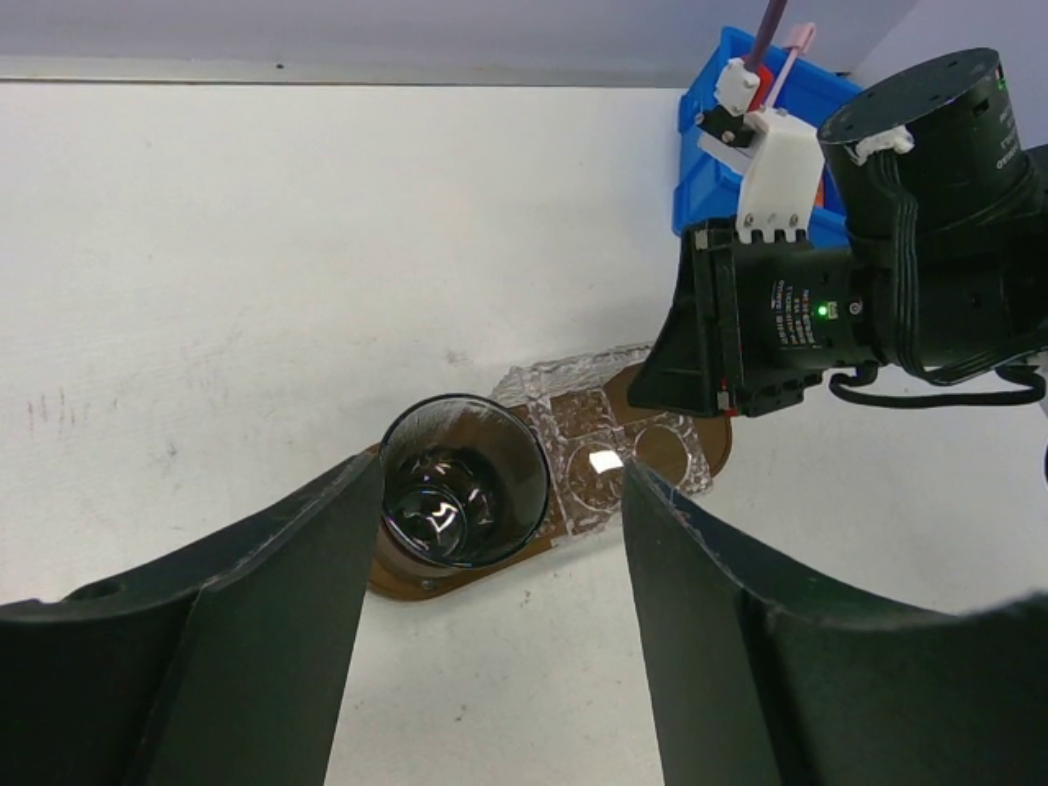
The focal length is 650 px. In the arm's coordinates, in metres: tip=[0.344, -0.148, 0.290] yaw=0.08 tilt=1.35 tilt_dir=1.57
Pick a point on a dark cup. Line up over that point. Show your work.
Dark cup: pixel (467, 470)
Going straight down, the gripper lands at: (358, 617)
Offset right in the picture ≈ 0.038 m
Offset up in the picture ≈ 0.067 m
Picture right, in the arm's axes = (cos(yaw), sin(yaw)) = (cos(0.08), sin(0.08)) = (0.997, 0.080)
Picture up, in the arm's axes = (-sin(yaw), cos(yaw)) = (-0.080, 0.997)
Move = offset right × picture right + offset up × picture up = 0.038 × (0.997, 0.080) + 0.067 × (-0.080, 0.997) = (0.033, 0.070) m
Target = tip + move = (0.344, -0.148) + (0.033, 0.070) = (0.377, -0.078) m
Length of the move = √(0.033² + 0.070²) = 0.077 m
Lined up already (within 0.02 m)? 0.077 ≥ 0.02, so no
